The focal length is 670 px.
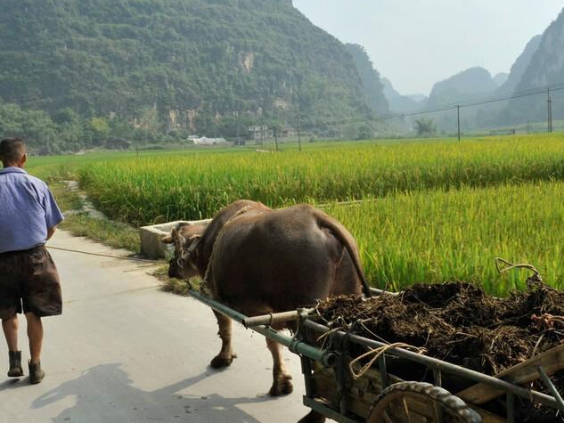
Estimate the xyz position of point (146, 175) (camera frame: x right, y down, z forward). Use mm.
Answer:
(-2776, -727, 14298)

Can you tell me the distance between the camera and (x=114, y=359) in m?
5.34

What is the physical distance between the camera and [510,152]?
1620cm

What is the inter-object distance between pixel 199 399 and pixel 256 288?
33.4 inches

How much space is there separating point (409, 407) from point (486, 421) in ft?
1.15

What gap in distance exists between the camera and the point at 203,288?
15.8 feet

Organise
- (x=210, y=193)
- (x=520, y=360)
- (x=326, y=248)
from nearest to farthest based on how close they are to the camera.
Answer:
(x=520, y=360) < (x=326, y=248) < (x=210, y=193)

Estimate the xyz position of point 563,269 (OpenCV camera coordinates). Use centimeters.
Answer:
(202, 41, 463)

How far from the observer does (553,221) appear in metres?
6.75

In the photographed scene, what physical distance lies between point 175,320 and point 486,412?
4.55 meters

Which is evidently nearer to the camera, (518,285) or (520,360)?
(520,360)

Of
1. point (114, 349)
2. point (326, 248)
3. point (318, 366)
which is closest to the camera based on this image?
point (318, 366)

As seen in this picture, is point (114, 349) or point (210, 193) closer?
point (114, 349)

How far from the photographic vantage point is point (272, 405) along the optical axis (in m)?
4.21

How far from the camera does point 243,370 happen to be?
485 cm

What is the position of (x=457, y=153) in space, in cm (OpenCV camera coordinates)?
(452, -149, 1693)

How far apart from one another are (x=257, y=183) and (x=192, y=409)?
8374 millimetres

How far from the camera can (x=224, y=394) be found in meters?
4.45

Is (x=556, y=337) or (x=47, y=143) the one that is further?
(x=47, y=143)

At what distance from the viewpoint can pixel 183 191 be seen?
487 inches

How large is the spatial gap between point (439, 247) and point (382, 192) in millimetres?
7484

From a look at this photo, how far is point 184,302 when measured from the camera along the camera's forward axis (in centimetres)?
702

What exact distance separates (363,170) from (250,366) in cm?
946
